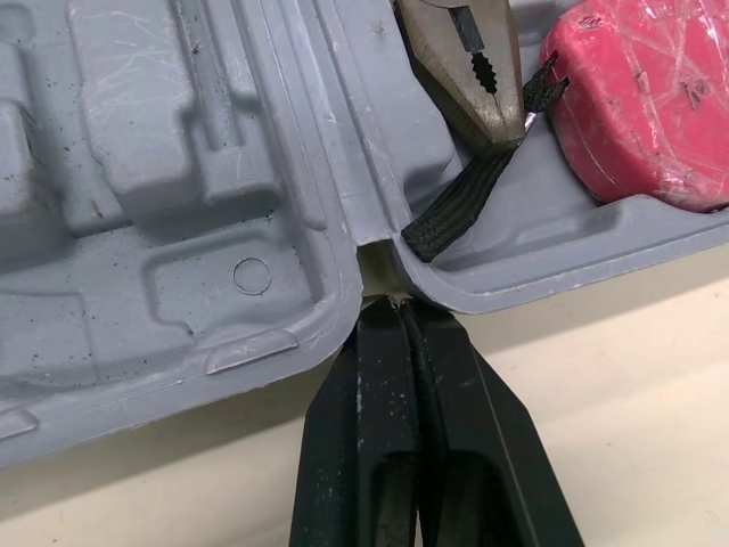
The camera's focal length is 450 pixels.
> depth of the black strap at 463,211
0.089 m from the camera.
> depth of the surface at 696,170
0.095 m from the camera.
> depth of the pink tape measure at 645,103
0.098 m from the camera.
